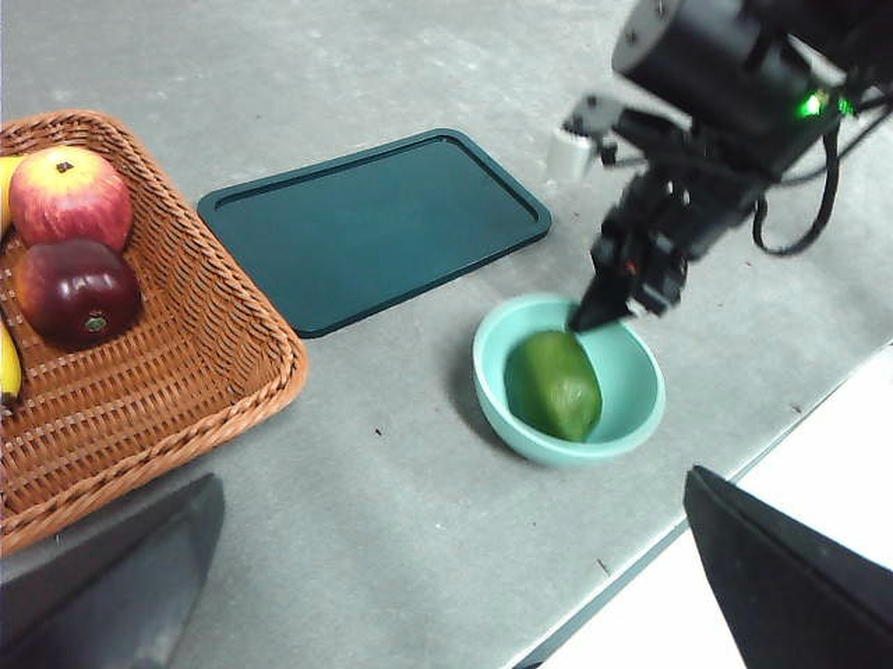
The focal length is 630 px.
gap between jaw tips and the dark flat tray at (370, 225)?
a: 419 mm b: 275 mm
a: 419 mm

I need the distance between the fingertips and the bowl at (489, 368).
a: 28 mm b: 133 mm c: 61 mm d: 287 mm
d: 287 mm

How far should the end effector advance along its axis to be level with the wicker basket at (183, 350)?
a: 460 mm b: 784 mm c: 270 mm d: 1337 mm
c: 270 mm

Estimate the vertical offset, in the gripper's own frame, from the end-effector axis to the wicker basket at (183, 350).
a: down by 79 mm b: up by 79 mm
a: down by 79 mm

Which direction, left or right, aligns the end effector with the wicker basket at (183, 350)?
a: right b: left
b: left

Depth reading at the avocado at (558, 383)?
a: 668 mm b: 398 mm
b: 398 mm

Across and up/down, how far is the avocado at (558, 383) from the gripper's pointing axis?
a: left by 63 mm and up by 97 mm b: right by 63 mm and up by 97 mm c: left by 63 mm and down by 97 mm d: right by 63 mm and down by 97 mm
d: right by 63 mm and down by 97 mm

